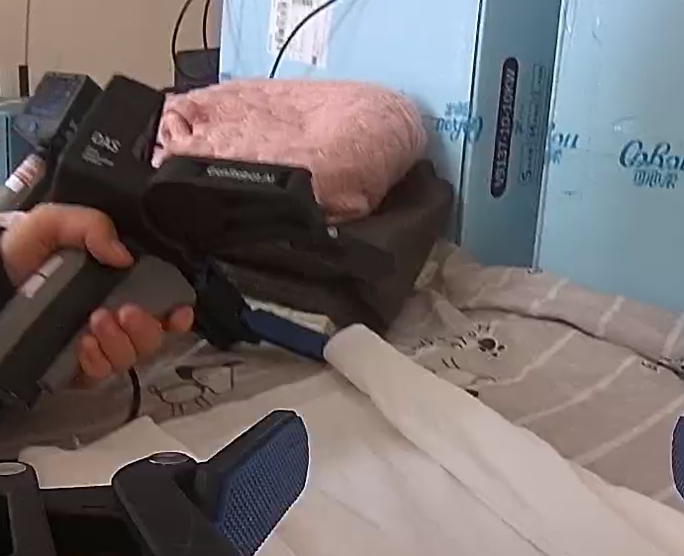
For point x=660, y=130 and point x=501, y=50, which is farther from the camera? point x=501, y=50
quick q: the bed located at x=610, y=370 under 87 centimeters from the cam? Yes
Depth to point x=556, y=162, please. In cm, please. 49.6
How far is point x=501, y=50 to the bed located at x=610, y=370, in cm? 26.7
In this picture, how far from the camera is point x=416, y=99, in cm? 60.3
